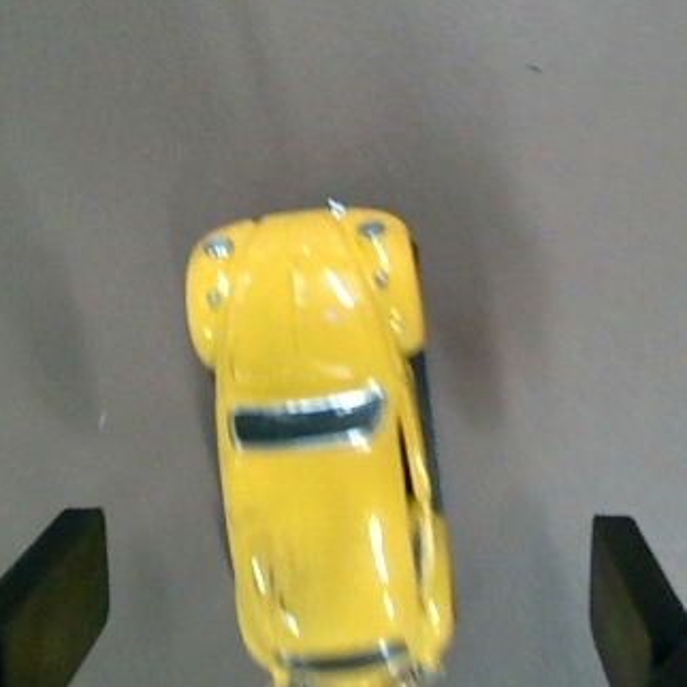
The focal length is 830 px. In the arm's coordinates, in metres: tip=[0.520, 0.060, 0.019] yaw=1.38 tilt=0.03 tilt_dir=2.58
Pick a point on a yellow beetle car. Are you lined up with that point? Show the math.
Yellow beetle car: pixel (304, 297)
Spot straight below the gripper: (356, 532)
Gap right in the image ≈ -0.008 m
Gap up in the image ≈ 0.048 m
Image right, in the arm's axes = (cos(yaw), sin(yaw)) = (cos(1.38), sin(1.38)) = (0.190, 0.982)
Image up, in the arm's axes = (-sin(yaw), cos(yaw)) = (-0.982, 0.190)
Move = gap right × image right + gap up × image up = -0.008 × (0.190, 0.982) + 0.048 × (-0.982, 0.190) = (-0.049, 0.001) m
New position = tip + move = (0.520, 0.060) + (-0.049, 0.001) = (0.471, 0.061) m
Distance to move = √((-0.049)² + 0.001²) = 0.049 m
Lined up (within 0.02 m)? 0.049 ≥ 0.02, so no
